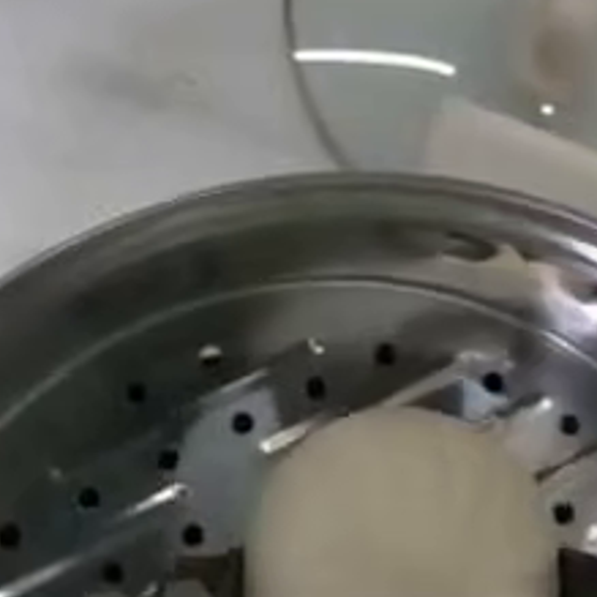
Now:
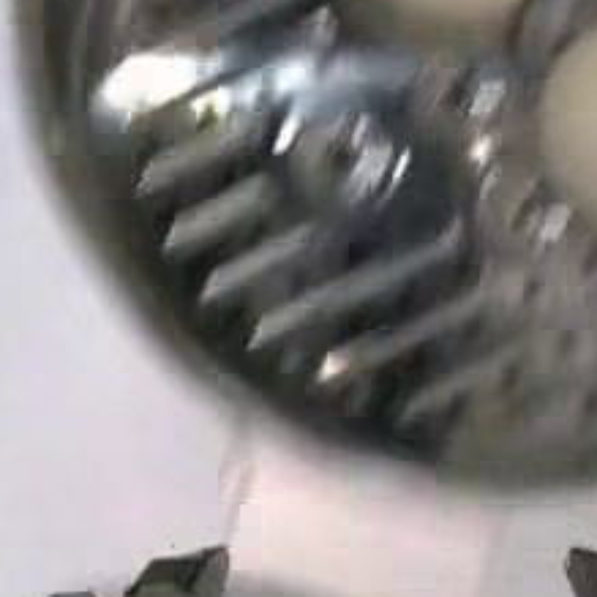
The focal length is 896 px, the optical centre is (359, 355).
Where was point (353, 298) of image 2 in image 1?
out of view
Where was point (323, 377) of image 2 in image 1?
out of view
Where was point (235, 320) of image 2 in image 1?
out of view
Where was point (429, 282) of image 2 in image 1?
out of view
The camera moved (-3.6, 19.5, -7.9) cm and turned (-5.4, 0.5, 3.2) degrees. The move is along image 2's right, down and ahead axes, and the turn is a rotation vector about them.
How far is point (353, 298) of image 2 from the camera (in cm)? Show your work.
Match in image 1: out of view, so can't triangulate
Estimated depth: about 33.5 cm
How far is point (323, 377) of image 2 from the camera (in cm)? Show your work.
Match in image 1: out of view, so can't triangulate
Estimated depth: about 33.0 cm
